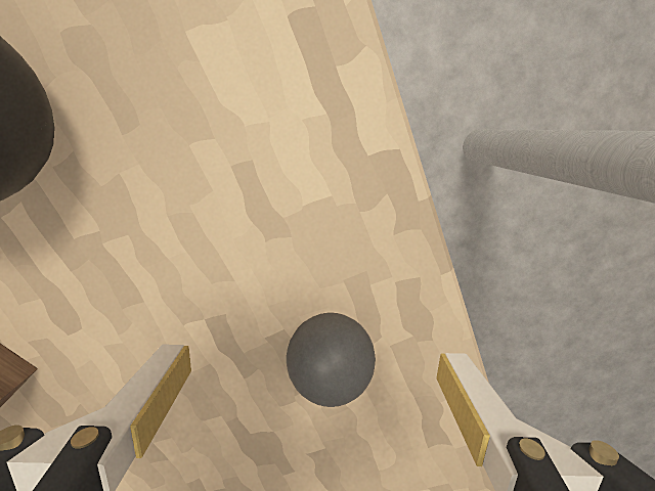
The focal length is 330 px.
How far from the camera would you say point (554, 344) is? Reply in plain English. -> Seen from the camera, point (554, 344) lies at a depth of 1194 millimeters.
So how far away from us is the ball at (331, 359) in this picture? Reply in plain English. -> Along the camera's viewing axis, the ball at (331, 359) is 129 millimeters out.
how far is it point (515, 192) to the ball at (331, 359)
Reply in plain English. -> The distance separating point (515, 192) and the ball at (331, 359) is roughly 1072 millimeters.
